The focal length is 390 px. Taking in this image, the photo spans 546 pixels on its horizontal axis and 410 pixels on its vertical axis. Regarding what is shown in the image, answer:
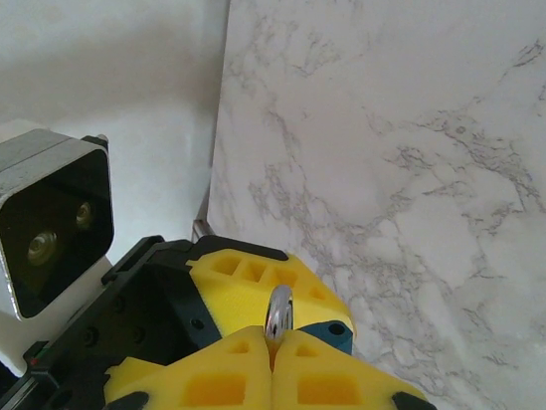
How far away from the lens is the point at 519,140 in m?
0.175

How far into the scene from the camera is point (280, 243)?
1.300ft

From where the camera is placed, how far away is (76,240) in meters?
0.126

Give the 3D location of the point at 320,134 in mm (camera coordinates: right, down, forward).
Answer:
(40, -59, 328)

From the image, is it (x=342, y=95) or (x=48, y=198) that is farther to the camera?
(x=342, y=95)

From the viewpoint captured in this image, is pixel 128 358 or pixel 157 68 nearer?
pixel 128 358

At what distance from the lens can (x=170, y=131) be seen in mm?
653

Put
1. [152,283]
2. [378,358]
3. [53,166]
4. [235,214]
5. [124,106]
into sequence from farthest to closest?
[124,106]
[235,214]
[378,358]
[152,283]
[53,166]

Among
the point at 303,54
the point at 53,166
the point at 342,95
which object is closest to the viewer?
the point at 53,166

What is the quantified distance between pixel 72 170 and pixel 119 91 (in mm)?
542

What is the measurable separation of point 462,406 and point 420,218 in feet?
0.330

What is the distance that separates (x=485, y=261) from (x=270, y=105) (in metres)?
0.288

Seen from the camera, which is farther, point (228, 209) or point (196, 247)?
point (228, 209)

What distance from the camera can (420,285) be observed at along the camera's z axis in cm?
22.8

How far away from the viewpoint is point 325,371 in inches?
2.81

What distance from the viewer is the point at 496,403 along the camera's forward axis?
0.608ft

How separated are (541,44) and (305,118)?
0.204 metres

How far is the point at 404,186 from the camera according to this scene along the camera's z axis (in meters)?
0.241

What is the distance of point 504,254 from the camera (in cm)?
18.2

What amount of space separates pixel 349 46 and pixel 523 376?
23.3 centimetres

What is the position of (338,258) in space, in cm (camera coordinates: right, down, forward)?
(5.1, 4.1, 30.4)

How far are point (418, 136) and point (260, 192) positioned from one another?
239mm

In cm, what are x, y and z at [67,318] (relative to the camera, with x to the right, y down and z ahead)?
(-8.1, 4.5, 15.3)
